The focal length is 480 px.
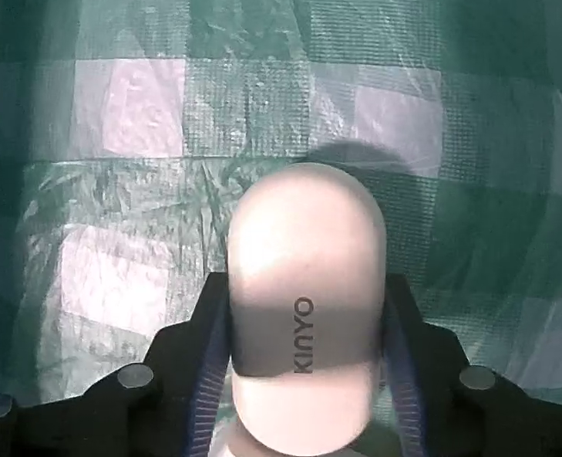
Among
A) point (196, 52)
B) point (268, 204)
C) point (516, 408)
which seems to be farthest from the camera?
point (196, 52)

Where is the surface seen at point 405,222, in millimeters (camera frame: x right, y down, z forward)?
(33, -1, 126)

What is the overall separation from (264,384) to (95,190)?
2.89 inches

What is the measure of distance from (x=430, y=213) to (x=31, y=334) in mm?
134

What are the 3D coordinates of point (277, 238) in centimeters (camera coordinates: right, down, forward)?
(-0.1, 0.2, 10.3)

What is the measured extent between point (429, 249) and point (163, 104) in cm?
8.4

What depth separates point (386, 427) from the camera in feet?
0.448

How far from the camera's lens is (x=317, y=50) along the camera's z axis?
0.120 meters

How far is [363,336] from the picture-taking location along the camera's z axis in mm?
105

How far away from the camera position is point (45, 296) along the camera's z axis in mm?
142

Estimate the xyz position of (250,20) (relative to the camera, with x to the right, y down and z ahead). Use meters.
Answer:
(-0.009, -0.056, 0.120)

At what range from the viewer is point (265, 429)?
0.371ft

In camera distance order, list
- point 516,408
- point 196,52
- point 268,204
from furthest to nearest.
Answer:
1. point 196,52
2. point 268,204
3. point 516,408

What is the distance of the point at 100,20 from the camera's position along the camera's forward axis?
0.408 ft

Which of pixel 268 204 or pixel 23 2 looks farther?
pixel 23 2

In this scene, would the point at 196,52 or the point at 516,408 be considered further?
the point at 196,52

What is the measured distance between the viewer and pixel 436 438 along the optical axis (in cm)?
6.8

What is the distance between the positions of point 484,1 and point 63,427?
141 millimetres

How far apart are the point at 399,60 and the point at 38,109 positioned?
0.109 m

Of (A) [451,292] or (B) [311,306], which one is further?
(A) [451,292]

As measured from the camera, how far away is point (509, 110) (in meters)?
0.117

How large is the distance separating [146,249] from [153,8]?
0.228 ft

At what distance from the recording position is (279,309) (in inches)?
4.15
